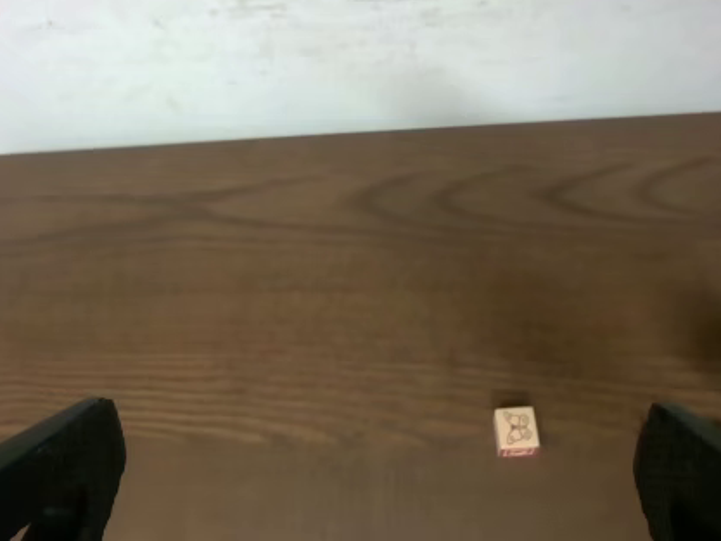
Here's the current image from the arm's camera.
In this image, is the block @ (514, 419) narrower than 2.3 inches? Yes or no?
Yes
